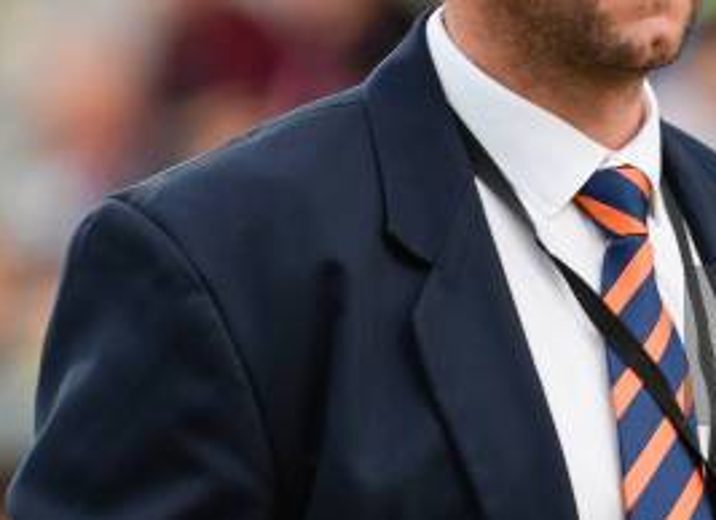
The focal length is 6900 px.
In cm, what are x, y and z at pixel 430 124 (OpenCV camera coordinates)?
(5, -10, 491)

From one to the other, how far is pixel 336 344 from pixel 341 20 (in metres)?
9.65

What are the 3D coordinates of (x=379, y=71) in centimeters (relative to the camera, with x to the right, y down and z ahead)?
(2, -14, 499)

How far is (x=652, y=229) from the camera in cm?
505

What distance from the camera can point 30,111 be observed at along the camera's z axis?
610 inches

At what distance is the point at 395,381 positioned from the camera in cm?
460

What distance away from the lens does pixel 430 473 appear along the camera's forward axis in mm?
4546

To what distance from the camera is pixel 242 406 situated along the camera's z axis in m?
4.50

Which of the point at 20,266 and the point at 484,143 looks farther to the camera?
the point at 20,266

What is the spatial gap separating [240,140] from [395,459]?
35 centimetres

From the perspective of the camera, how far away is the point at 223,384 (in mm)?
4502

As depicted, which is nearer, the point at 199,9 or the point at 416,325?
the point at 416,325

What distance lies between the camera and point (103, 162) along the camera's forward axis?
48.9ft

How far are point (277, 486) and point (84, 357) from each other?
173 mm

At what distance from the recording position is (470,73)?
4939mm

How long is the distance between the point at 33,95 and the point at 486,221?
35.4 ft

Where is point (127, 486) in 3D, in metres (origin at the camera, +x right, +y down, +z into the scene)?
(-0.15, 0.15, 4.52)

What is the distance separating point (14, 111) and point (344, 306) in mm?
11020

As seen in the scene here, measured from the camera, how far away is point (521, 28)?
4.85 meters

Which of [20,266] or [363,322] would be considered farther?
[20,266]

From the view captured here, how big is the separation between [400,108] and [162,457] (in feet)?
1.72
